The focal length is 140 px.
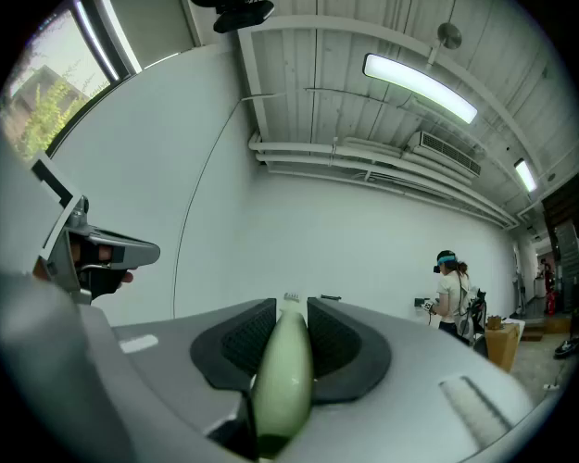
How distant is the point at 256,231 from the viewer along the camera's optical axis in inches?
60.83

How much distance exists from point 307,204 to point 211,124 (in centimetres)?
123.7

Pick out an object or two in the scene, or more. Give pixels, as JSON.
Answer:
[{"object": "brush", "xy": [283, 382]}]

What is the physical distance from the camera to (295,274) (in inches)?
53.82

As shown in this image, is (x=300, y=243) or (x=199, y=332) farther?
(x=300, y=243)

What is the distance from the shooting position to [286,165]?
6.092 ft

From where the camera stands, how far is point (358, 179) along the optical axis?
1.671 metres

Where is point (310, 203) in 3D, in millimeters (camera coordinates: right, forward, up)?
(256, 1646, 340)

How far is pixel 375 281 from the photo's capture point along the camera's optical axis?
1.295m

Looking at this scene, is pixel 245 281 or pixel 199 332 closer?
pixel 199 332

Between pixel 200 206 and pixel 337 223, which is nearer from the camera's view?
pixel 200 206

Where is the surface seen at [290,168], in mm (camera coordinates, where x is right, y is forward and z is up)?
(11, 1804, 865)

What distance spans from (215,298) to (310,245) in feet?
3.613

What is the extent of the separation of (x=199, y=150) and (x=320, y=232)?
1328 millimetres

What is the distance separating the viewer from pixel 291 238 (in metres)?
1.501

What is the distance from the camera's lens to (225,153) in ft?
3.492

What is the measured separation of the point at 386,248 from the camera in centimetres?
141.0

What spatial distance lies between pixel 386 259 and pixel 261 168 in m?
2.001
